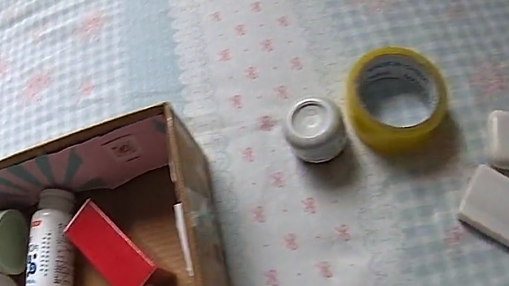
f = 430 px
If the robot turned its wrist camera as little as possible so that the tape roll ended up dead centre, would it turn right or left?
right
If a hook dragged the tape roll horizontally until it reached the nearer side edge of the picture, would it move right or left?
right
